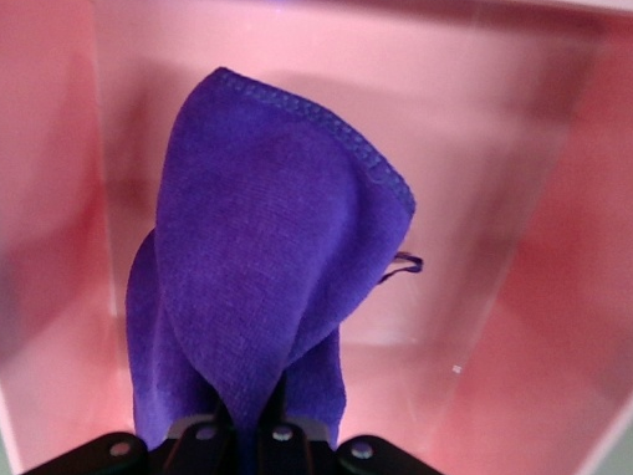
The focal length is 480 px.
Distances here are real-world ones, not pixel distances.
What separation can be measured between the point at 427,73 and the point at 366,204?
8.1 centimetres

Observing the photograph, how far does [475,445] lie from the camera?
0.952 feet

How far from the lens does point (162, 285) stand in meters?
0.154

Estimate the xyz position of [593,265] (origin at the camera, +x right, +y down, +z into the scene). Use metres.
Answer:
(0.118, 0.012, 0.211)

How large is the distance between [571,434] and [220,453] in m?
0.171

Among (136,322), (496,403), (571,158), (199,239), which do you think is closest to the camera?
(199,239)

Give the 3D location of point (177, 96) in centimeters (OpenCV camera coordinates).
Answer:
(-6.4, -6.4, 21.4)

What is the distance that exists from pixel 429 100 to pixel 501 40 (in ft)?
0.126

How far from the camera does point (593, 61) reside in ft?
0.706

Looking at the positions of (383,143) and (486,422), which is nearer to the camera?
(383,143)

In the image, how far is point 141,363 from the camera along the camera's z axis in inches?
6.87

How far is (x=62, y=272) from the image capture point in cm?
20.8

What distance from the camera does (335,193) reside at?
0.167 metres

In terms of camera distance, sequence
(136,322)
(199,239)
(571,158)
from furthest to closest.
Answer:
(571,158), (136,322), (199,239)

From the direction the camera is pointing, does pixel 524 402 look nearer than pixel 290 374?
No

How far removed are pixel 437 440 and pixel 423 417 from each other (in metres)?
0.019

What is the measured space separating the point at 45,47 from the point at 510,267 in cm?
24.5

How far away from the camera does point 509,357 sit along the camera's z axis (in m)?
0.265

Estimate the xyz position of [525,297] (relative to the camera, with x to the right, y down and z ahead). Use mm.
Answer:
(108, 31, 256)

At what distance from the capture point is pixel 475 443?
290 millimetres

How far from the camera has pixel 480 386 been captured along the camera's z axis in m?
0.291

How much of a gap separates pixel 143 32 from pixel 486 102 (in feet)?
0.513

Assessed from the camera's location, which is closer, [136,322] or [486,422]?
[136,322]
